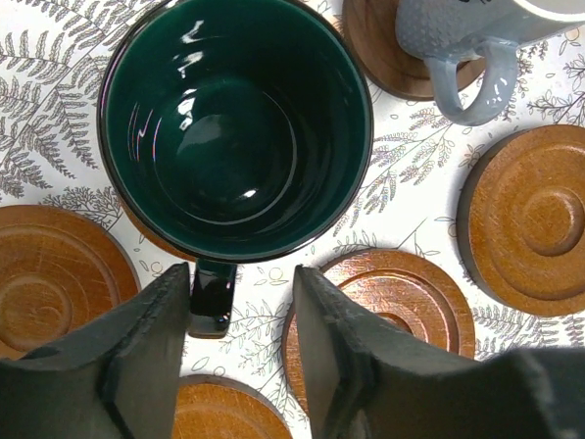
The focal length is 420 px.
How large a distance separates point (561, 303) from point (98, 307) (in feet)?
0.848

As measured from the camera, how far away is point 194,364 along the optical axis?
0.739 feet

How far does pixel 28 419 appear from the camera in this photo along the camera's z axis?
0.040m

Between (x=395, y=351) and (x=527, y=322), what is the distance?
230 millimetres

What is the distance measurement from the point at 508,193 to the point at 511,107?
5.2 centimetres

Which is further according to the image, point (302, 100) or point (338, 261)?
point (338, 261)

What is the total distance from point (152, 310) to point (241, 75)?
0.115m

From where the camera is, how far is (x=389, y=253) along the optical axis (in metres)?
0.233

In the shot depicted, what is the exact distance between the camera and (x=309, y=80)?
15.9cm

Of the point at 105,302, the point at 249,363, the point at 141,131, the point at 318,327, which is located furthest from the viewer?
the point at 249,363

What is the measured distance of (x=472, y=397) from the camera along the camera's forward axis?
0.127ft

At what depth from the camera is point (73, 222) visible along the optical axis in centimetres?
20.1

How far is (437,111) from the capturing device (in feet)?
0.812

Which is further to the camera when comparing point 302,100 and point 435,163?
point 435,163

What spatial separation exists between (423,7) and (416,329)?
6.43 inches

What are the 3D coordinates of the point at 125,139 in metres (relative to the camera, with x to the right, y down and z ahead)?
(-0.056, -0.027, 0.138)

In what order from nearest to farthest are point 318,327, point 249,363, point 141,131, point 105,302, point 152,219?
1. point 318,327
2. point 152,219
3. point 141,131
4. point 105,302
5. point 249,363

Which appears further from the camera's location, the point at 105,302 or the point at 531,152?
the point at 531,152

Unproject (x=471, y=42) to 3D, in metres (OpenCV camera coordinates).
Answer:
(0.074, -0.073, 0.182)

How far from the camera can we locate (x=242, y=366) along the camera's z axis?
231 millimetres

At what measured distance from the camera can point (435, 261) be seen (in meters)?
0.251

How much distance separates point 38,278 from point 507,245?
0.833ft

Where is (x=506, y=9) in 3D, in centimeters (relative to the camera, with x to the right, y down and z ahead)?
(7.4, -7.4, 15.5)
